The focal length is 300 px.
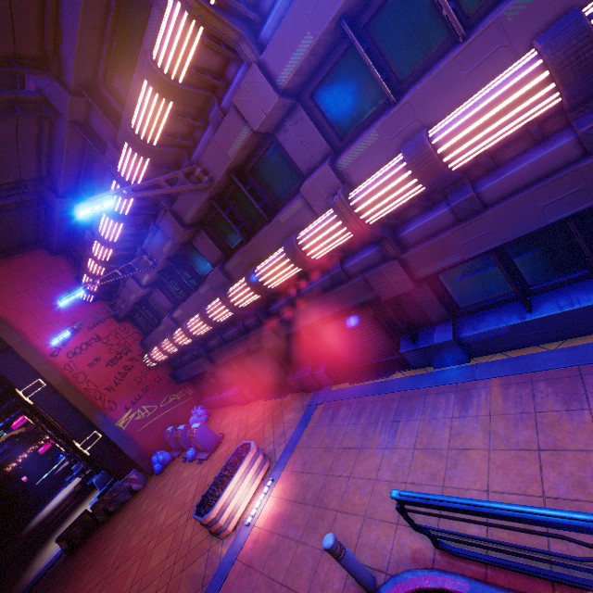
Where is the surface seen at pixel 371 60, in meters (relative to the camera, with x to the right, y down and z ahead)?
(1.24, -3.91, 4.92)

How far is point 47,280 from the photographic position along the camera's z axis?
1487cm

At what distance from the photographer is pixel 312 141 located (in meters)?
6.33

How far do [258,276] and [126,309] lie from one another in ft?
33.7

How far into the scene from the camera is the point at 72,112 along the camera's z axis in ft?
28.9

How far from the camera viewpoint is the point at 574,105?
4.09 m

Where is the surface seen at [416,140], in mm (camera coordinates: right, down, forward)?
(1875, -2439, 4633)

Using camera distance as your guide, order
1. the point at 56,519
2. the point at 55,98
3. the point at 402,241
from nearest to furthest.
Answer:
1. the point at 402,241
2. the point at 55,98
3. the point at 56,519

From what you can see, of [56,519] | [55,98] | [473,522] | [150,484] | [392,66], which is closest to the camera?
[473,522]

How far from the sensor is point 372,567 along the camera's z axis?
185 inches

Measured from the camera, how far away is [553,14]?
144 inches

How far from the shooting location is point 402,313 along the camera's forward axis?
7.70 m

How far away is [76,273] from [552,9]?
19.3 m

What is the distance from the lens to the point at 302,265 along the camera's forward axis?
7.06 metres

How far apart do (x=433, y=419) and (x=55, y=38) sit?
42.2 feet

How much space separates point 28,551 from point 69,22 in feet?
89.0

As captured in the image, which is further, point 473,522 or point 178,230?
point 178,230

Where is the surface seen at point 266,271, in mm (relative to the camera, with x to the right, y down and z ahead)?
(-794, -647, 7816)

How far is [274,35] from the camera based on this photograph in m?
5.22

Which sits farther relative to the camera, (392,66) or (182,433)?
(182,433)

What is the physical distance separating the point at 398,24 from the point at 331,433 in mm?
8870

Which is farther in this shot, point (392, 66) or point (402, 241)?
point (402, 241)

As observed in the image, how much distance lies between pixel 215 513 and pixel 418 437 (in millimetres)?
5282
